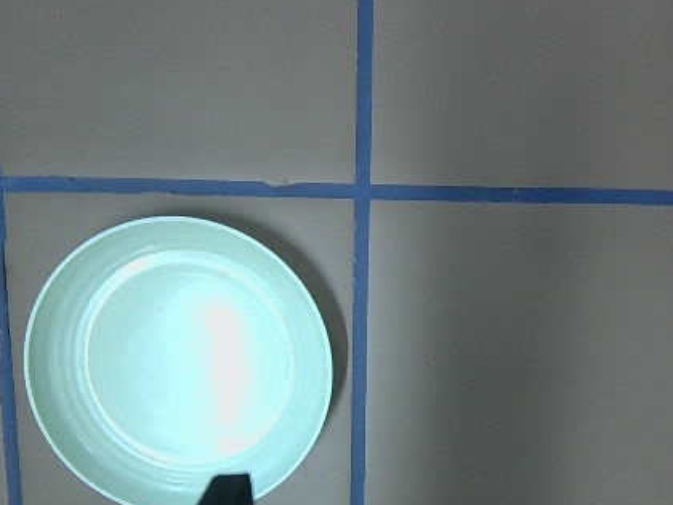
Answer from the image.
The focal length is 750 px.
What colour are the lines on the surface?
Blue
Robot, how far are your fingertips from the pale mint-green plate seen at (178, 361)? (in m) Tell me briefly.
Around 0.385 m to the pale mint-green plate seen at (178, 361).
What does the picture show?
A round, pale mint-green plate sits on a grey surface divided into sections by blue lines, with a dark object poking in at the bottom edge.
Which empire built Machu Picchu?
The Inca Empire
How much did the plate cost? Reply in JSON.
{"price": null, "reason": "The photo can't show what the plate cost."}
